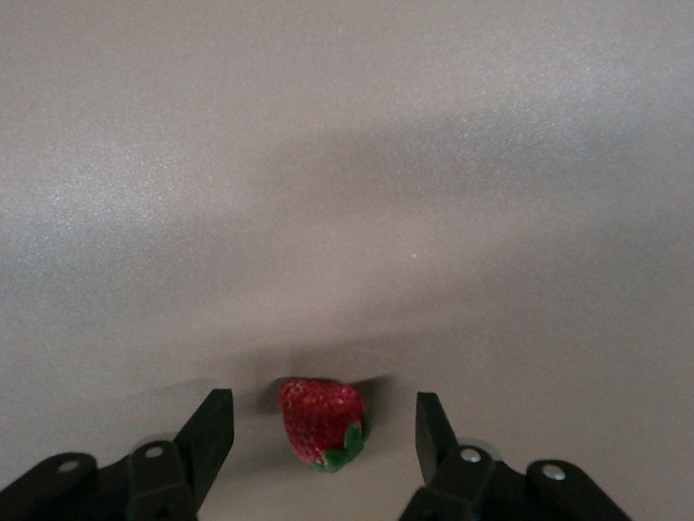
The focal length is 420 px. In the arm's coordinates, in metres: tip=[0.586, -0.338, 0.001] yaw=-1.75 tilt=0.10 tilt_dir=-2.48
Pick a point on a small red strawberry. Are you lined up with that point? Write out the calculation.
Small red strawberry: at (326, 413)
Spot straight below the gripper: (324, 424)
Error right in the image ≈ 0.001 m
Error up in the image ≈ 0.010 m
Image right, in the arm's axes = (cos(yaw), sin(yaw)) = (cos(-1.75), sin(-1.75)) = (-0.178, -0.984)
Image up, in the arm's axes = (-sin(yaw), cos(yaw)) = (0.984, -0.178)
Move = error right × image right + error up × image up = 0.001 × (-0.178, -0.984) + 0.010 × (0.984, -0.178) = (0.010, -0.003) m
New position = tip + move = (0.586, -0.338) + (0.010, -0.003) = (0.596, -0.341) m
Distance to move = √(0.010² + (-0.003)²) = 0.010 m
Lined up (within 0.02 m)? 0.010 < 0.02, so yes
